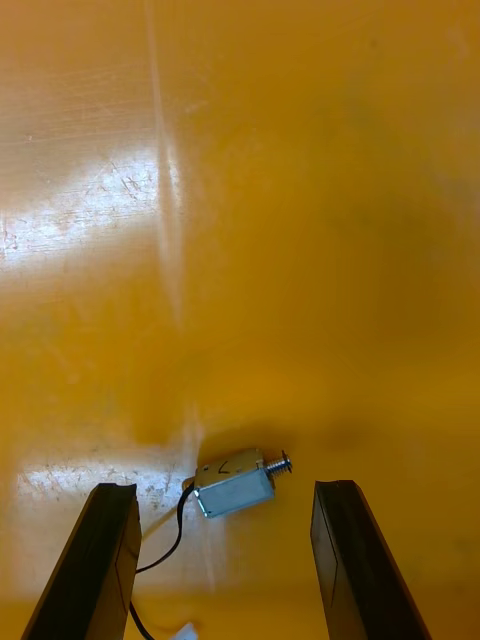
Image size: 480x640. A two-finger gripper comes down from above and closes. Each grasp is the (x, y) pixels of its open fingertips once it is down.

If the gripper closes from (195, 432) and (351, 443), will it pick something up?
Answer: No

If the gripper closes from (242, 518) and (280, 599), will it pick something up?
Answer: No

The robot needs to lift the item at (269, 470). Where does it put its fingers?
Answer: [[225, 423], [263, 517]]

